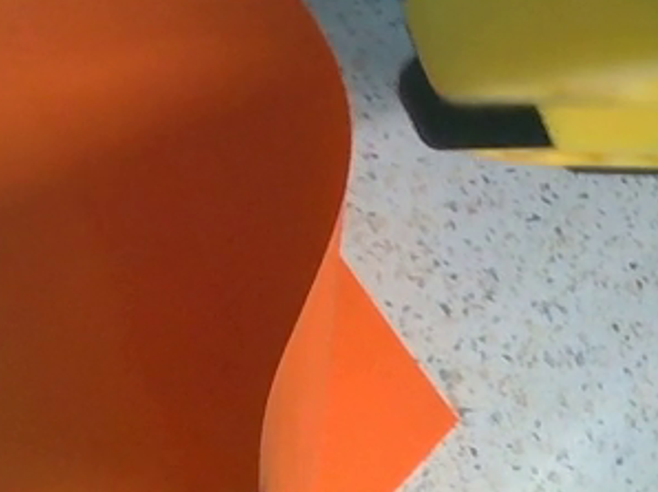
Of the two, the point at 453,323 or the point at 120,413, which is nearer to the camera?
the point at 120,413

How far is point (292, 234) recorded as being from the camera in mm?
190

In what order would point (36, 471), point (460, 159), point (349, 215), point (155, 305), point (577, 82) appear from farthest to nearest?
point (460, 159) → point (349, 215) → point (155, 305) → point (36, 471) → point (577, 82)

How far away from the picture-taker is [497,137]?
14.6cm

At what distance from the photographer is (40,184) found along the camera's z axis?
162 mm

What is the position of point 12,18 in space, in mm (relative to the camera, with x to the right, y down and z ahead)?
(-64, -46, 167)

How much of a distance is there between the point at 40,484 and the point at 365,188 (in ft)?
0.33

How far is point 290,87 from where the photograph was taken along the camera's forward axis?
20.1cm

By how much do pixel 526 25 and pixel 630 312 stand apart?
0.554ft

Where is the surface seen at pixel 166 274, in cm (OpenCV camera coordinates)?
(-3.3, 0.6, 17.1)

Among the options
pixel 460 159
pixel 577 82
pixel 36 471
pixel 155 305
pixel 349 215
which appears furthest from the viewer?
pixel 460 159

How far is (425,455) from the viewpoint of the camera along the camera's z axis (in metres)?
0.20

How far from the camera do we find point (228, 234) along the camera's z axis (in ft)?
0.59

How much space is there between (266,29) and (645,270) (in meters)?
0.13

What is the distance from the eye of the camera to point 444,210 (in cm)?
21.7

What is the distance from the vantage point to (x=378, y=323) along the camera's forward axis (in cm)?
19.7

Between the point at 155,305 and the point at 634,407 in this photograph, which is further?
the point at 634,407

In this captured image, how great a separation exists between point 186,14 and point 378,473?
10.9 cm

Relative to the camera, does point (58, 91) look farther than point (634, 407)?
No

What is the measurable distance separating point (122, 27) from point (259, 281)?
0.202 feet

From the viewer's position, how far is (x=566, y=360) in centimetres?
22.7

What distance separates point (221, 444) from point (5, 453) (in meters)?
0.04

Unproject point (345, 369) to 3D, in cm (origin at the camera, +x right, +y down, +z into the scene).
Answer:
(0.3, 2.7, 18.9)
